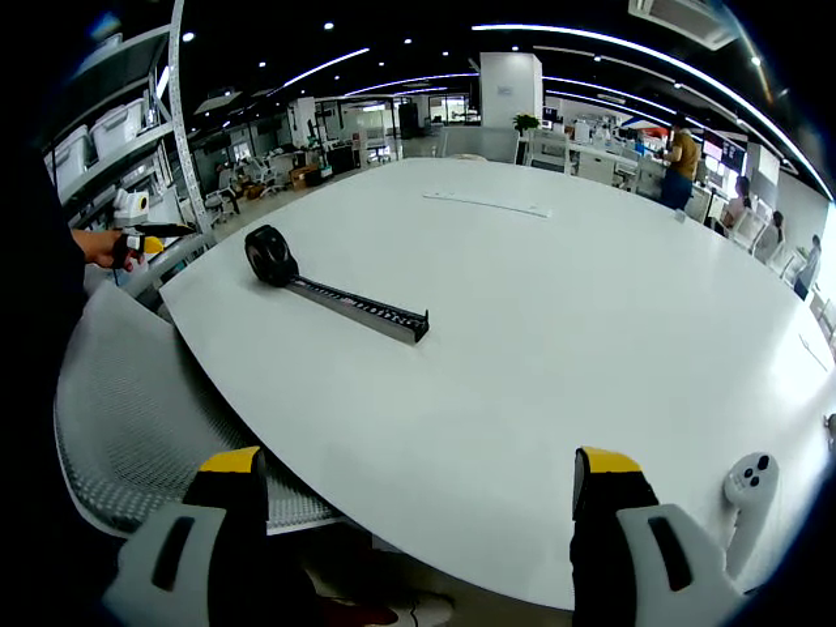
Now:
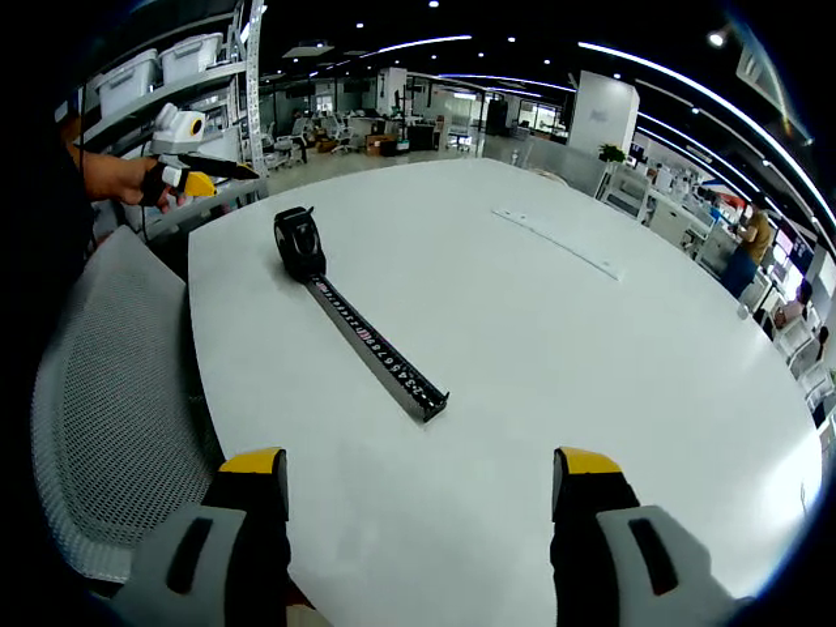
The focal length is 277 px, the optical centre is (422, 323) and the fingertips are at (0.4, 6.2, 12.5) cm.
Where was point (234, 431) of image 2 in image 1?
[251, 404]
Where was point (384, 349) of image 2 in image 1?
[366, 304]
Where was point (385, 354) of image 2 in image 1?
[369, 307]
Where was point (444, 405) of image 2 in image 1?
[428, 325]
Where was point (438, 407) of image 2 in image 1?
[424, 328]
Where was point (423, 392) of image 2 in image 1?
[407, 320]
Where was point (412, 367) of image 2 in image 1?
[392, 308]
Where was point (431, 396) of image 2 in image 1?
[414, 321]
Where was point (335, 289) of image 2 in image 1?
[311, 281]
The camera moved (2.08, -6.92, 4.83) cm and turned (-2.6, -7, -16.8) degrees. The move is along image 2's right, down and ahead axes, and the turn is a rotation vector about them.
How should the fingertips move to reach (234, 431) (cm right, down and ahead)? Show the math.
In image 1: (251, 404)
Lens distortion: too large to triangulate
Depth by eye ≈ 18.8 cm
Right of the camera ≈ -16.4 cm
Down from the camera ≈ 9.5 cm
Offset = (right, down, depth) - fingertips = (-16.4, 9.5, 18.8) - (0.4, 6.2, 12.5) = (-16.8, 3.3, 6.3) cm
Between the fingers? no
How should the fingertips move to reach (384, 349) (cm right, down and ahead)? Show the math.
In image 1: (366, 304)
Lens distortion: small
With the camera's turn undone = (366, 304) rotated by (2.6, 7, 16.8) degrees = (409, 282)
Parallax in y = 282 - 349 = -67 px
Pixels from centre = 282 - 323 = -41 px
Depth = (focal length · move down - pixels from centre · move ahead) / parallax = (277 · (-6.92) - (-41) · 4.83) / (-67) = (-1916.84 - (-198.03)) / (-67) = -1718.81 / (-67) = 25.7 cm
Right of the camera = (x - centre x) · depth / focal length = (384 - 422) · 25.7 / 277 = -3.5 cm
Down from the camera = (y - centre y) · depth / focal length = (349 - 323) · 25.7 / 277 = 2.4 cm
Offset = (right, down, depth) - fingertips = (-3.5, 2.4, 25.7) - (0.4, 6.2, 12.5) = (-3.9, -3.8, 13.2) cm
Between the fingers? no
